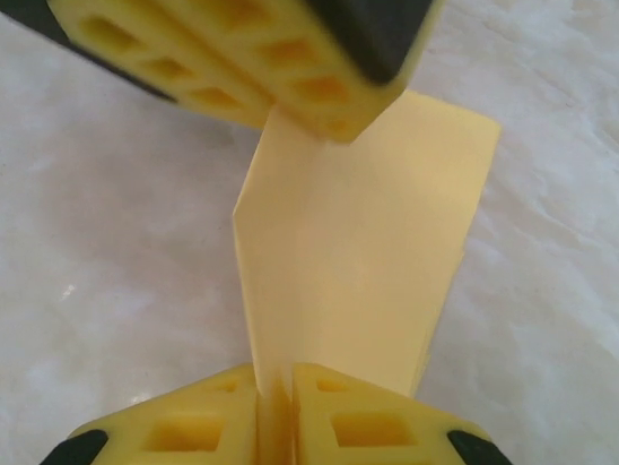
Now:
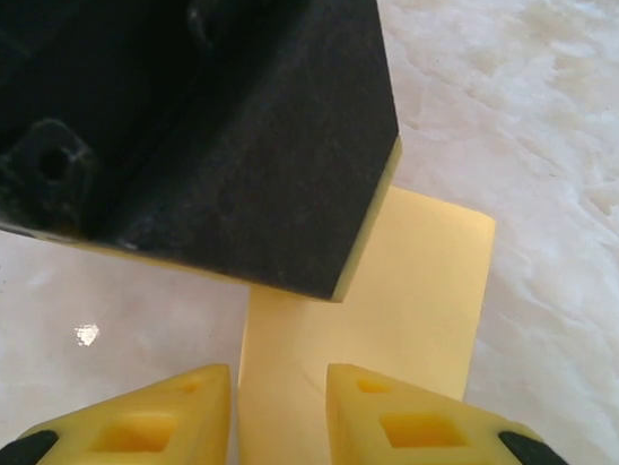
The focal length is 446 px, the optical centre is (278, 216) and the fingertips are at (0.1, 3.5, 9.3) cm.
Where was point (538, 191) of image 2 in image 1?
[553, 119]
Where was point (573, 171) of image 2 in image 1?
[589, 103]
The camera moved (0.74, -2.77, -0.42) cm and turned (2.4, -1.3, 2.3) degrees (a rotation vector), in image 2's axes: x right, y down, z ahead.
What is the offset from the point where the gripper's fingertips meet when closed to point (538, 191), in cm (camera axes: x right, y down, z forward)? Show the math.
Same point in image 1: (553, 119)
Lens distortion: small
With the camera's turn undone = (553, 119) rotated by (-2.4, 1.3, -2.3) degrees = (561, 126)
Disparity in y = 126 − 191 = -65 px
Pixels from centre = 126 − 216 = -90 px
Depth = (focal length × move down − pixels from centre × move ahead) / disparity = (446 × (-2.77) − (-90) × (-0.42)) / (-65) = (-1235.42 − 37.8) / (-65) = -1273.22 / (-65) = 19.6 cm
Right of the camera = (x − centre x) × depth / focal length = (538 − 278) × 19.6 / 446 = 11.4 cm
Down from the camera = (y − centre y) × depth / focal length = (191 − 216) × 19.6 / 446 = -1.1 cm
Offset = (right, down, depth) − fingertips = (11.4, -1.1, 19.6) − (0.1, 3.5, 9.3) = (11.3, -4.6, 10.3) cm
Would closing now pinch that exact spot? no
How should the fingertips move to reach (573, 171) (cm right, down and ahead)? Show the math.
Same point in image 1: (589, 103)
Lens distortion: small
With the camera's turn undone = (589, 103) rotated by (-2.4, 1.3, -2.3) degrees = (596, 108)
Disparity in y = 108 − 171 = -63 px
Pixels from centre = 108 − 216 = -108 px
Depth = (focal length × move down − pixels from centre × move ahead) / disparity = (446 × (-2.77) − (-108) × (-0.42)) / (-63) = (-1235.42 − 45.36) / (-63) = -1280.78 / (-63) = 20.3 cm
Right of the camera = (x − centre x) × depth / focal length = (573 − 278) × 20.3 / 446 = 13.4 cm
Down from the camera = (y − centre y) × depth / focal length = (171 − 216) × 20.3 / 446 = -2.0 cm
Offset = (right, down, depth) − fingertips = (13.4, -2.0, 20.3) − (0.1, 3.5, 9.3) = (13.3, -5.5, 11.0) cm
Would closing now pinch that exact spot? no
